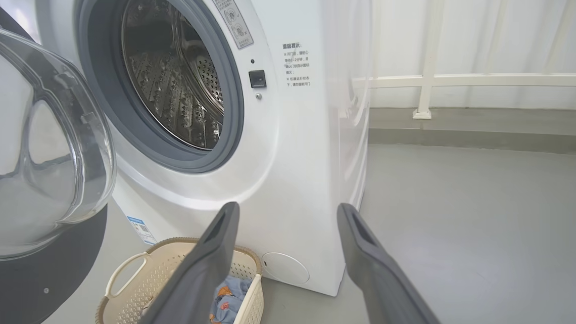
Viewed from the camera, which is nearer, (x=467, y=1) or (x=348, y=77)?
(x=348, y=77)

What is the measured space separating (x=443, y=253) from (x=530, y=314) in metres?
0.190

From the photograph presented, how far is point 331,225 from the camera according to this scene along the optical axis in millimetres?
400

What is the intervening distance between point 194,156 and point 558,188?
103.6 cm

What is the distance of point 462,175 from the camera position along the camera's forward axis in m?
0.854

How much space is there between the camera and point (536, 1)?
87.6 cm

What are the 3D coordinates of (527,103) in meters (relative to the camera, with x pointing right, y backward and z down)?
(1.017, -1.076, -0.248)

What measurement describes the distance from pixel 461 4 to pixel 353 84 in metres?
0.874

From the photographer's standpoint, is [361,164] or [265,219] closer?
[265,219]

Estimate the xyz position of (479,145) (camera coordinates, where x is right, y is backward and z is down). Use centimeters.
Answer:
(74.2, -98.2, -6.2)

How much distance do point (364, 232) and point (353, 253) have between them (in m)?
0.010

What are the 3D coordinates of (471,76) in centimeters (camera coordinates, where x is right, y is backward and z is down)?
(72.0, -101.9, -33.7)

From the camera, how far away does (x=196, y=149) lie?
54.8 centimetres

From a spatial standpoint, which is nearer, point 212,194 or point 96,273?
point 212,194

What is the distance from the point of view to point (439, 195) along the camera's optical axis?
779 mm

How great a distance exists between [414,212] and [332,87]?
0.576 meters

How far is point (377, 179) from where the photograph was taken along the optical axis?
2.954 feet

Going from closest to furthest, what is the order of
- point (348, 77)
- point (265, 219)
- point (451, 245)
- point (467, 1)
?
1. point (348, 77)
2. point (265, 219)
3. point (451, 245)
4. point (467, 1)

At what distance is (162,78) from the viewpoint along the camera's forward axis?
723mm

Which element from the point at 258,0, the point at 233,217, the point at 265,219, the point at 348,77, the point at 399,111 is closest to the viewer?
the point at 233,217

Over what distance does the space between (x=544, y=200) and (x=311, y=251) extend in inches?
29.13

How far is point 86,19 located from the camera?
1.317ft

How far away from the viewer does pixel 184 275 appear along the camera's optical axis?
0.068 m
